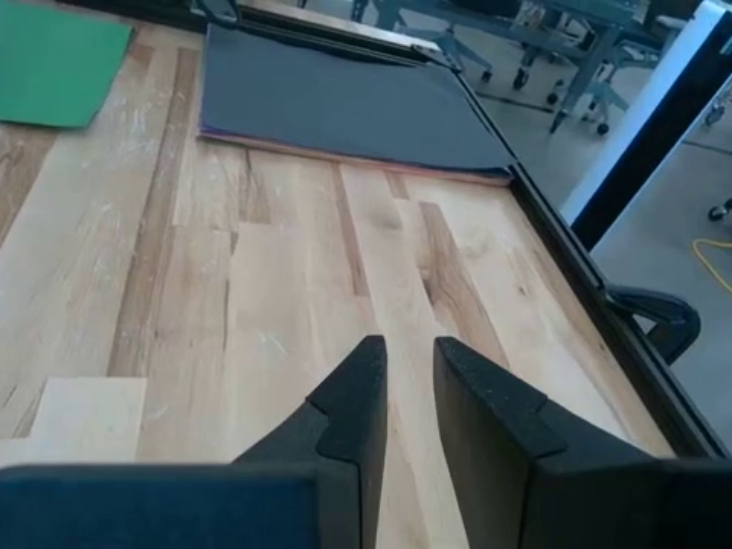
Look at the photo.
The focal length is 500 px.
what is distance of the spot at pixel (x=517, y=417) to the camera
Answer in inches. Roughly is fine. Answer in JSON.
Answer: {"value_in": 3}
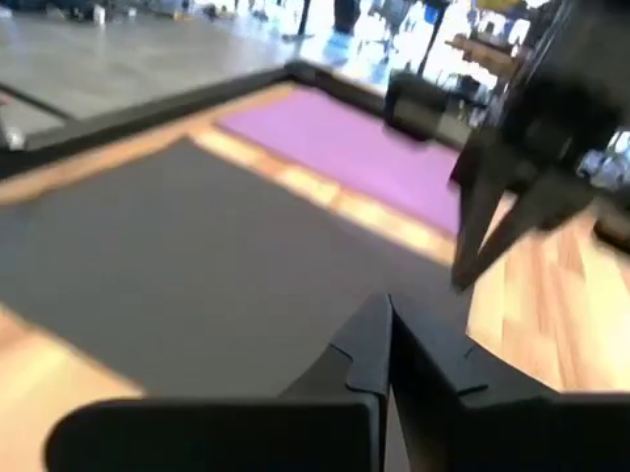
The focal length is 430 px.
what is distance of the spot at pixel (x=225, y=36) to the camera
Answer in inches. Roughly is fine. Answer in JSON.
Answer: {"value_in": 152}
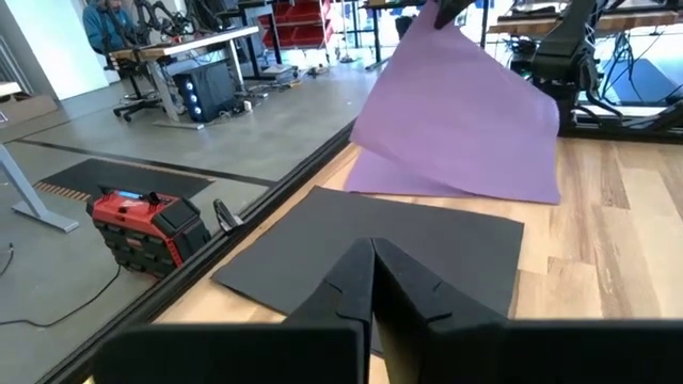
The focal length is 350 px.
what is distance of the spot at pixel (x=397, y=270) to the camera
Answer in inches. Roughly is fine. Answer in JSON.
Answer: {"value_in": 3}
